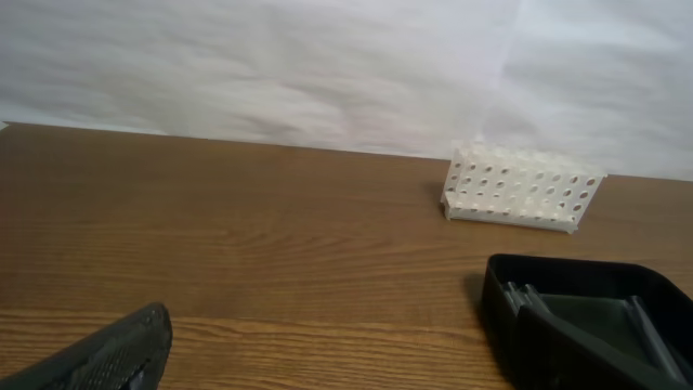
The TCP must translate sideways to align with the white perforated plastic rack seen at column 515, row 187, by 9.0 inches to the right.
The image puts the white perforated plastic rack seen at column 515, row 187 at a depth of 18.6 inches.
